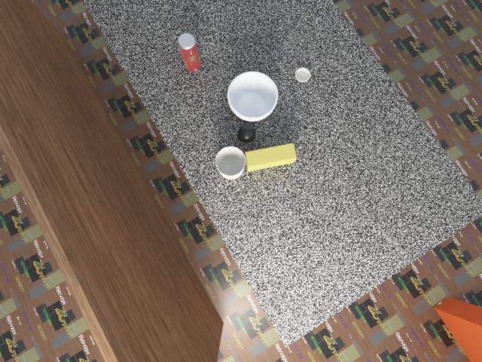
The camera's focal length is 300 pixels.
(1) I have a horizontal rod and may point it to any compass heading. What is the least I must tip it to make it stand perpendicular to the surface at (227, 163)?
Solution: 90°
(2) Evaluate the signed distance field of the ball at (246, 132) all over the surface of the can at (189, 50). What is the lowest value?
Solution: 251 millimeters
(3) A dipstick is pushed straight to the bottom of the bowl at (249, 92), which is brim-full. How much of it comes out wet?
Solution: 69 millimeters
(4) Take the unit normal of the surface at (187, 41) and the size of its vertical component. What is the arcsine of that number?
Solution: 89°
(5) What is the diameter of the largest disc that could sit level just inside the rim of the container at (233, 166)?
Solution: 86 millimeters
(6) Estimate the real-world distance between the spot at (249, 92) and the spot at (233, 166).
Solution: 253 millimeters
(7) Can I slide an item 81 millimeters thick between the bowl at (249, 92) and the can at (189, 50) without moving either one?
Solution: Yes
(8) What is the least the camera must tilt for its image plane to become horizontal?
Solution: 10°
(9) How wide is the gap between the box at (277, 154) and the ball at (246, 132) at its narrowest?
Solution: 38 millimeters
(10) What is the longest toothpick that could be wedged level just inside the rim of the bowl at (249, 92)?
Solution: 144 millimeters
